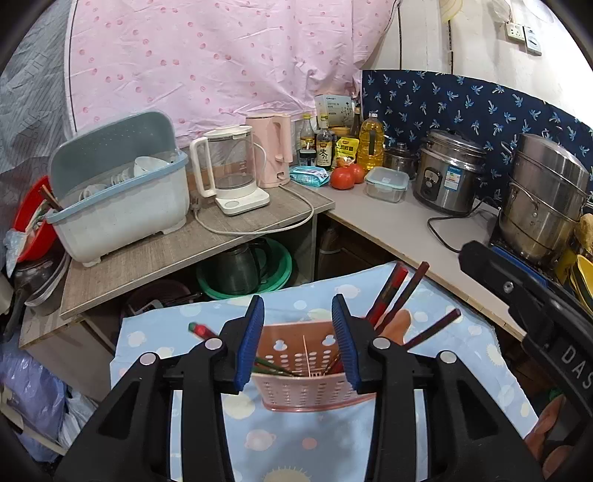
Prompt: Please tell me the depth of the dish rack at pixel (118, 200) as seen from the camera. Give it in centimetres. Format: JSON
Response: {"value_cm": 38.1}

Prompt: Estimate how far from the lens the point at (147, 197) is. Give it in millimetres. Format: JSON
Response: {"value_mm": 428}

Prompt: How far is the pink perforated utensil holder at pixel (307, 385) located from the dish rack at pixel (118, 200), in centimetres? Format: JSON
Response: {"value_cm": 49.9}

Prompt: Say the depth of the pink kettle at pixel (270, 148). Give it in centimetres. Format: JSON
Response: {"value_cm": 66.8}

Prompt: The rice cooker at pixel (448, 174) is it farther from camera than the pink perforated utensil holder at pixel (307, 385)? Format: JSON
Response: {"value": true}

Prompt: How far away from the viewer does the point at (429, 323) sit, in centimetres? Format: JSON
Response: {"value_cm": 37.1}

